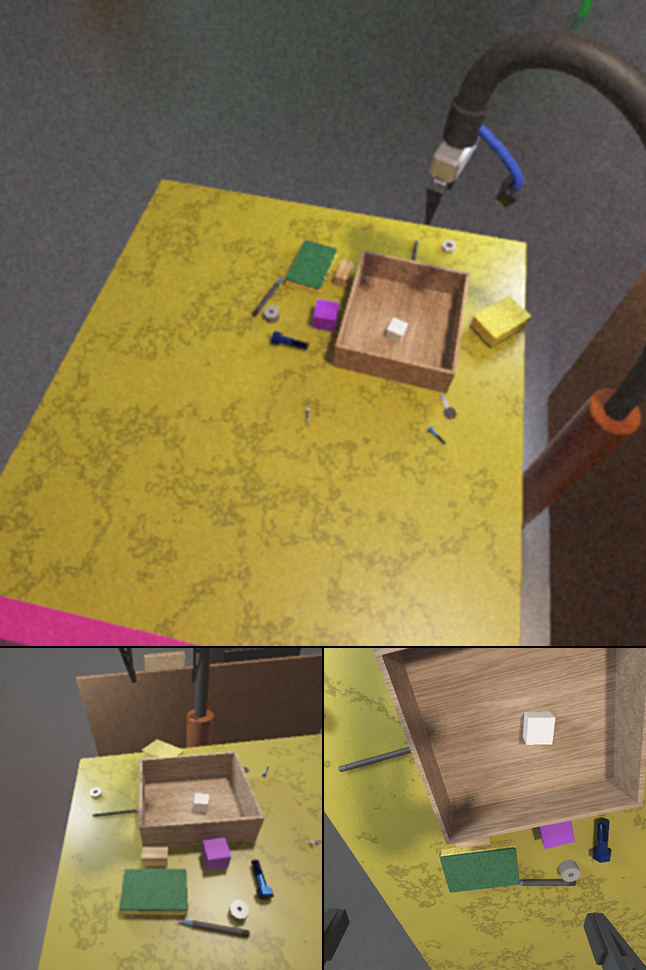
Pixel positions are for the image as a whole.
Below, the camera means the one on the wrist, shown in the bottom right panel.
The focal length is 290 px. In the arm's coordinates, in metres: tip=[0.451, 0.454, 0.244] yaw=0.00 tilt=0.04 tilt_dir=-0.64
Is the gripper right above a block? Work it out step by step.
Block: pixel (538, 727)
Spot straight below the gripper: (473, 723)
Error right in the picture ≈ 0.072 m
Error up in the picture ≈ 0.004 m
Picture right, in the arm's axes = (cos(yaw), sin(yaw)) = (cos(0.00), sin(0.00)) = (1.000, 0.000)
Picture up, in the arm's axes = (-sin(yaw), cos(yaw)) = (0.000, 1.000)
Move = error right × picture right + error up × picture up = 0.072 × (1.000, 0.000) + 0.004 × (0.000, 1.000) = (0.072, 0.004) m
New position = tip + move = (0.451, 0.454) + (0.072, 0.004) = (0.523, 0.458) m
Distance to move = √(0.072² + 0.004²) = 0.072 m
Lined up (within 0.02 m)? 0.072 ≥ 0.02, so no
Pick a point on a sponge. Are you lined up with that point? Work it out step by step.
Sponge: pixel (481, 866)
Spot straight below the gripper: (473, 723)
Error right in the picture ≈ 0.010 m
Error up in the picture ≈ -0.207 m
Picture right, in the arm's axes = (cos(yaw), sin(yaw)) = (cos(0.00), sin(0.00)) = (1.000, 0.000)
Picture up, in the arm's axes = (-sin(yaw), cos(yaw)) = (0.000, 1.000)
Move = error right × picture right + error up × picture up = 0.010 × (1.000, 0.000) + (-0.207) × (0.000, 1.000) = (0.010, -0.207) m
New position = tip + move = (0.451, 0.454) + (0.010, -0.207) = (0.461, 0.247) m
Distance to move = √(0.010² + (-0.207)²) = 0.207 m
Lined up (within 0.02 m)? 0.207 ≥ 0.02, so no
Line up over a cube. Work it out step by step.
Cube: pixel (556, 834)
Spot straight below the gripper: (473, 723)
Error right in the picture ≈ 0.111 m
Error up in the picture ≈ -0.134 m
Picture right, in the arm's axes = (cos(yaw), sin(yaw)) = (cos(0.00), sin(0.00)) = (1.000, 0.000)
Picture up, in the arm's axes = (-sin(yaw), cos(yaw)) = (0.000, 1.000)
Move = error right × picture right + error up × picture up = 0.111 × (1.000, 0.000) + (-0.134) × (0.000, 1.000) = (0.111, -0.134) m
New position = tip + move = (0.451, 0.454) + (0.111, -0.134) = (0.562, 0.320) m
Distance to move = √(0.111² + (-0.134)²) = 0.174 m
Lined up already (within 0.02 m)? 0.174 ≥ 0.02, so no
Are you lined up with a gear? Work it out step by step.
Gear: pixel (569, 871)
Spot straight below the gripper: (473, 723)
Error right in the picture ≈ 0.150 m
Error up in the picture ≈ -0.221 m
Picture right, in the arm's axes = (cos(yaw), sin(yaw)) = (cos(0.00), sin(0.00)) = (1.000, 0.000)
Picture up, in the arm's axes = (-sin(yaw), cos(yaw)) = (0.000, 1.000)
Move = error right × picture right + error up × picture up = 0.150 × (1.000, 0.000) + (-0.221) × (0.000, 1.000) = (0.150, -0.221) m
New position = tip + move = (0.451, 0.454) + (0.150, -0.221) = (0.601, 0.233) m
Distance to move = √(0.150² + (-0.221)²) = 0.267 m
Lined up (within 0.02 m)? 0.267 ≥ 0.02, so no
